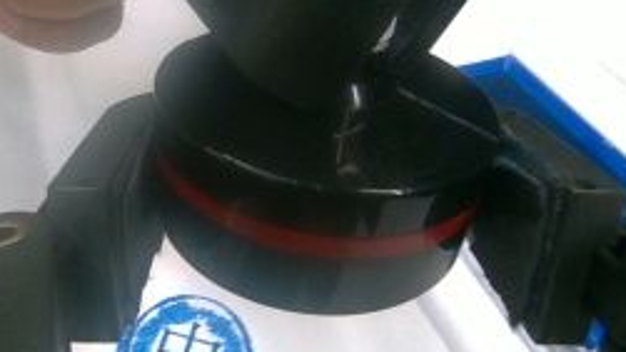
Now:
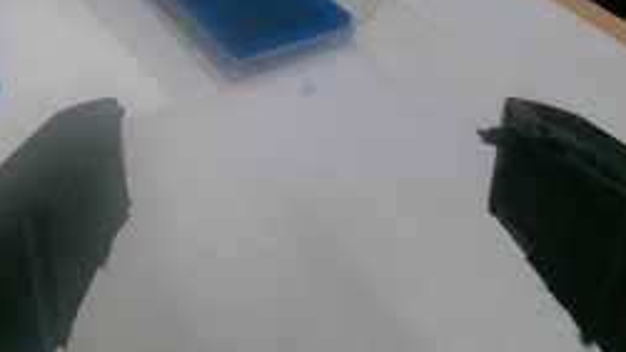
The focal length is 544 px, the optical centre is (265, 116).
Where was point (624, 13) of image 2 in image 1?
out of view
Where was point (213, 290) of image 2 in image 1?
out of view
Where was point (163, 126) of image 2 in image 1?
out of view
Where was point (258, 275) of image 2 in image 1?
out of view
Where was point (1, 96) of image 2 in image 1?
out of view
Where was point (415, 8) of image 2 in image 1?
out of view
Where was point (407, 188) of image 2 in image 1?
out of view
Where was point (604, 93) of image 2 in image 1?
out of view
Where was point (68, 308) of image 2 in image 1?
on the gripper
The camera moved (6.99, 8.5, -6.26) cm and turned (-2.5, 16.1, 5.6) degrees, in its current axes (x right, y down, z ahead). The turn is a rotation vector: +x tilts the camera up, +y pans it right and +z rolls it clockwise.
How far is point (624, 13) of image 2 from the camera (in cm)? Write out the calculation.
In image 1: out of view, so can't triangulate
Depth ≈ 153.1 cm
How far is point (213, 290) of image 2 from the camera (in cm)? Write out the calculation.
In image 1: out of view, so can't triangulate
Depth ≈ 18.6 cm
